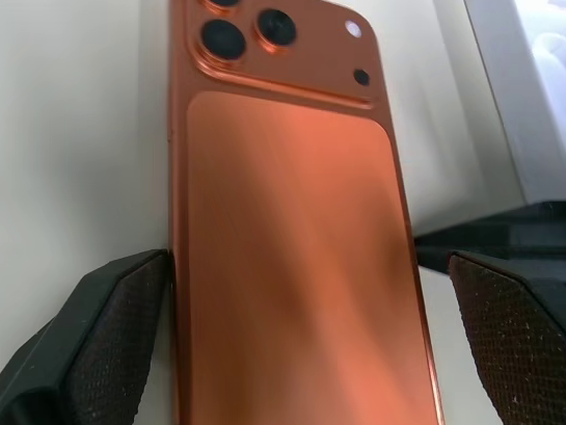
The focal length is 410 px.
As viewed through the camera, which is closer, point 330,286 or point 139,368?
point 139,368

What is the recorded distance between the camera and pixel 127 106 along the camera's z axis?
4.39 inches

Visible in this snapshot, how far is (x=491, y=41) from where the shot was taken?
0.199 meters

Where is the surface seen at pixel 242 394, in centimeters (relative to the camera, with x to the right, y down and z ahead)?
(-0.9, 4.0, 8.8)

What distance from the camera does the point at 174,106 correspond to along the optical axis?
0.101 m

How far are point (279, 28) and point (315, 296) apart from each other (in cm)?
7.8

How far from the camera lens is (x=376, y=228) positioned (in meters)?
0.117

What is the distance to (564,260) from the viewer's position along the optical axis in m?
0.119

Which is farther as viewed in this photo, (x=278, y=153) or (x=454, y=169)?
(x=454, y=169)

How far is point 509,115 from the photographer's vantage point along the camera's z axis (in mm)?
192

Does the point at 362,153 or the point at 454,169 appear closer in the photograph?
the point at 362,153

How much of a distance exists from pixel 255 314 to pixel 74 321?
4.2cm

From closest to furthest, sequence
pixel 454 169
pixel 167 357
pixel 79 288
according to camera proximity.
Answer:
1. pixel 79 288
2. pixel 167 357
3. pixel 454 169

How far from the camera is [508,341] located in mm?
76

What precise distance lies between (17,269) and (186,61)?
0.211 ft

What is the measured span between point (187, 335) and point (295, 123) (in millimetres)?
64

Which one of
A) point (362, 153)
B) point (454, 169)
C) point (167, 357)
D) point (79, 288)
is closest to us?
point (79, 288)

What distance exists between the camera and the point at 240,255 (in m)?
0.097

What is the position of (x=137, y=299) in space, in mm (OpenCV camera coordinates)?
(-29, 17, 79)

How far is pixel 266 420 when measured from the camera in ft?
0.291

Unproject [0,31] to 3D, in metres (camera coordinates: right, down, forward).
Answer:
(-0.072, -0.046, 0.103)

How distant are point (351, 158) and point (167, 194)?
5.4 cm

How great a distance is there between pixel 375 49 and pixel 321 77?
1.16 inches
